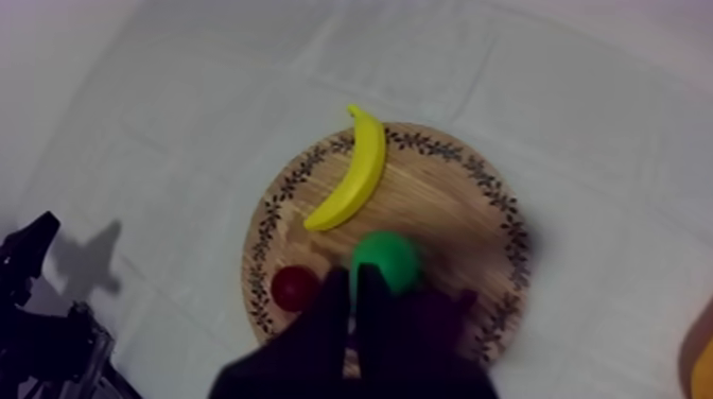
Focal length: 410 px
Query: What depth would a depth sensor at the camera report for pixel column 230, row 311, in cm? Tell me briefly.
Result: The depth is 44.6cm.
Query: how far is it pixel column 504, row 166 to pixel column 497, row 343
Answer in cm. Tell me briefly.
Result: Around 18.5cm, point to point.
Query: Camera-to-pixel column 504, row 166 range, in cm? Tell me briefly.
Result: Maybe 42.5cm.
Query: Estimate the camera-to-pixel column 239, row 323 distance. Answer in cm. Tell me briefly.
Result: Maybe 44.0cm.
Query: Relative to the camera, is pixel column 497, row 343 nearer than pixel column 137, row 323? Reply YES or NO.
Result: YES
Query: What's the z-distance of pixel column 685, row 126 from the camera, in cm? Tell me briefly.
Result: Somewhere near 38.5cm.
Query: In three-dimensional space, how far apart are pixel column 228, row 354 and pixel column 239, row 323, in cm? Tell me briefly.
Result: I get 4.1cm.
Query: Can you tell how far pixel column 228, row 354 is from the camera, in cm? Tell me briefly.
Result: I'd estimate 43.1cm.
